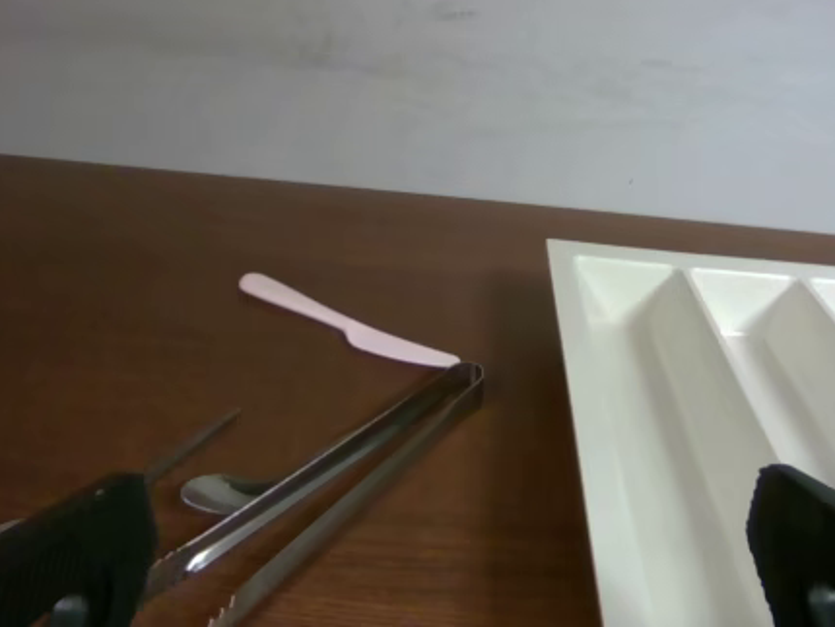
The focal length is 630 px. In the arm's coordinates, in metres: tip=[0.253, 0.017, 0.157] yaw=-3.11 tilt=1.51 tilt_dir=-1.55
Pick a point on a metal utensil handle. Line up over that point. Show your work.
Metal utensil handle: pixel (274, 571)
Spot straight below the gripper: below the image
Offset right in the image ≈ -0.060 m
Offset up in the image ≈ 0.099 m
Image right, in the arm's axes = (cos(yaw), sin(yaw)) = (cos(-3.11), sin(-3.11)) = (-1.000, -0.032)
Image up, in the arm's axes = (-sin(yaw), cos(yaw)) = (0.032, -1.000)
Move = offset right × image right + offset up × image up = -0.060 × (-1.000, -0.032) + 0.099 × (0.032, -1.000) = (0.063, -0.097) m
Goal = tip + move = (0.253, 0.017) + (0.063, -0.097) = (0.316, -0.080) m
Distance to move = √(0.063² + (-0.097)²) = 0.116 m
Lined up before the move (within 0.02 m)? 0.116 ≥ 0.02, so no
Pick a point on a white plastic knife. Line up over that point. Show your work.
White plastic knife: pixel (373, 342)
Spot straight below the gripper: below the image
Offset right in the image ≈ -0.039 m
Offset up in the image ≈ 0.266 m
Image right, in the arm's axes = (cos(yaw), sin(yaw)) = (cos(-3.11), sin(-3.11)) = (-1.000, -0.032)
Image up, in the arm's axes = (-sin(yaw), cos(yaw)) = (0.032, -1.000)
Move = offset right × image right + offset up × image up = -0.039 × (-1.000, -0.032) + 0.266 × (0.032, -1.000) = (0.048, -0.265) m
Goal = tip + move = (0.253, 0.017) + (0.048, -0.265) = (0.301, -0.248) m
Distance to move = √(0.048² + (-0.265)²) = 0.269 m
Lined up before the move (within 0.02 m)? 0.269 ≥ 0.02, so no
